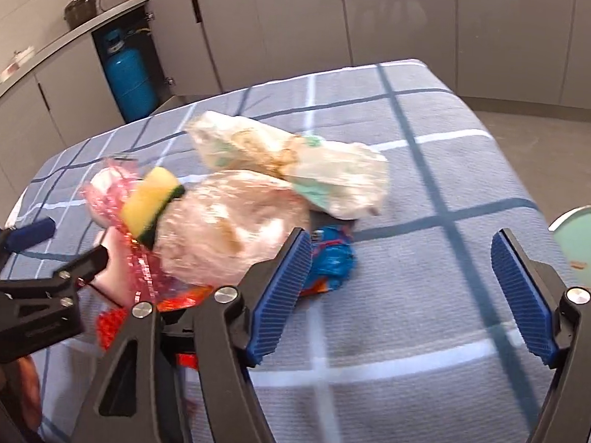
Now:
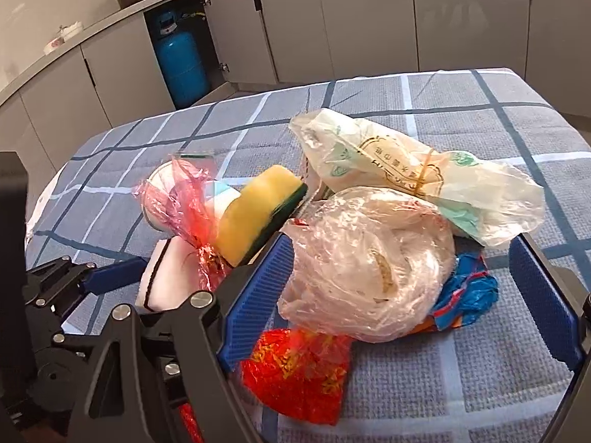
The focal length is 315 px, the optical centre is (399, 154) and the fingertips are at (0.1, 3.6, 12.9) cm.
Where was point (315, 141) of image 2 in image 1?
[203, 138]
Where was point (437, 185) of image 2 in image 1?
[293, 165]
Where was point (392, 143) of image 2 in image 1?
[255, 133]
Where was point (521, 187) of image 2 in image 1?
[362, 162]
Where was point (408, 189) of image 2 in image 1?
[270, 171]
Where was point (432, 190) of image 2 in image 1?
[289, 170]
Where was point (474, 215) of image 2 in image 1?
[324, 189]
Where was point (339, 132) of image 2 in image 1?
[216, 129]
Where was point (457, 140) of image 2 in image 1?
[347, 129]
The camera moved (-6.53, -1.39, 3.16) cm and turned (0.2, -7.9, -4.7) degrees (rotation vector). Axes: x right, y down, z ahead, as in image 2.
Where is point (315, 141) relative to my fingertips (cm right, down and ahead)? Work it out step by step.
In image 1: (203, 138)
Lens distortion: too large to triangulate
Depth by eye ≈ 18.6 cm
Right of the camera = (x - centre x) · depth / focal length = (315 - 399) · 18.6 / 315 = -5.0 cm
Down from the camera = (y - centre y) · depth / focal length = (141 - 154) · 18.6 / 315 = -0.8 cm
Offset = (right, down, depth) - fingertips = (-5.0, -0.8, 18.6) - (0.1, 3.6, 12.9) = (-5.1, -4.4, 5.7) cm
Would closing now pinch that exact spot? no
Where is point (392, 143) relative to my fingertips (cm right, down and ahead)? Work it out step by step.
In image 1: (255, 133)
Lens distortion: too large to triangulate
Depth by eye ≈ 18.8 cm
Right of the camera = (x - centre x) · depth / focal length = (392 - 399) · 18.8 / 315 = -0.4 cm
Down from the camera = (y - centre y) · depth / focal length = (143 - 154) · 18.8 / 315 = -0.7 cm
Offset = (right, down, depth) - fingertips = (-0.4, -0.7, 18.8) - (0.1, 3.6, 12.9) = (-0.5, -4.3, 5.9) cm
Would closing now pinch that exact spot? no
